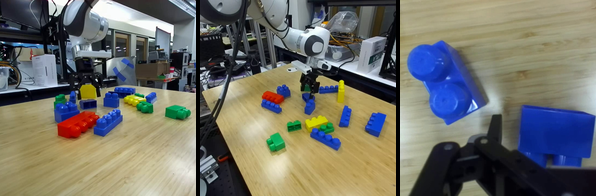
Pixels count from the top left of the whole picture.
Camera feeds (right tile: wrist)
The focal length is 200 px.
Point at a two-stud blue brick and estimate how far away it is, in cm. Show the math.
Position in the image: (557, 133)
Edges: (519, 134), (592, 142)
Apparent span = √((592 − 519)² + (142 − 134)²) = 73 px
Actual span ≈ 6.2 cm
Distance = focal length × actual span ÷ apparent span = 200 × 6.2 ÷ 73 = 17.0 cm
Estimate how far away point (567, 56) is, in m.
0.197
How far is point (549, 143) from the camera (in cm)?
16.8
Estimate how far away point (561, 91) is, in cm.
19.9
